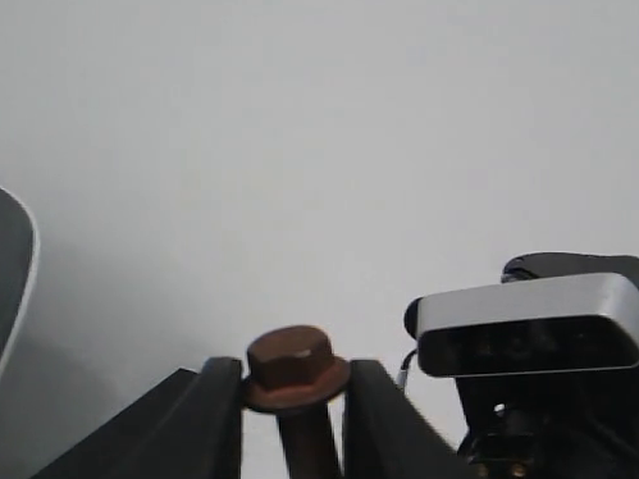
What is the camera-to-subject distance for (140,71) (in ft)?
2.351

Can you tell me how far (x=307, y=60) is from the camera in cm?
66.2

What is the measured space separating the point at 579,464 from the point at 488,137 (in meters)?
0.451

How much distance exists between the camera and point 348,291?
717mm

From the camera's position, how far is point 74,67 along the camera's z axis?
73.2cm

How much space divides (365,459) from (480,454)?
143 mm

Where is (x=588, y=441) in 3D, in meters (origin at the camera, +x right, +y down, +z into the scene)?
(0.093, 0.070, 0.230)

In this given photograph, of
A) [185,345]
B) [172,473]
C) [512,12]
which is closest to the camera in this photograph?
[172,473]

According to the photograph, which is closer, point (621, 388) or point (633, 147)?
point (621, 388)

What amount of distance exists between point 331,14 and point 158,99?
8.76 inches

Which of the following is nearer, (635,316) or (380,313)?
(635,316)

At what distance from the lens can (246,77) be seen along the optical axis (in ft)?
2.252

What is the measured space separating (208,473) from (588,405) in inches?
7.54

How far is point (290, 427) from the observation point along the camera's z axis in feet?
0.359

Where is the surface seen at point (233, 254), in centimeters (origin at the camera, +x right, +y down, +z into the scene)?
(-10.2, 1.7, 74.3)

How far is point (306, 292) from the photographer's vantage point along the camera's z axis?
2.399ft

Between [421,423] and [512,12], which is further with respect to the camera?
[512,12]

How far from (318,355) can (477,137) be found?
55.9 cm

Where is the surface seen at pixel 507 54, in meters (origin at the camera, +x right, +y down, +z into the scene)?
(0.176, -0.174, 0.603)

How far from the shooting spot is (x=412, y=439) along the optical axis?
0.289 feet

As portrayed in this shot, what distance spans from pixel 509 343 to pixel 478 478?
0.139 meters

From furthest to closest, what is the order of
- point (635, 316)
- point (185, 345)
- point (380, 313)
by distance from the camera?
point (185, 345)
point (380, 313)
point (635, 316)

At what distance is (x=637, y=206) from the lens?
0.613 m
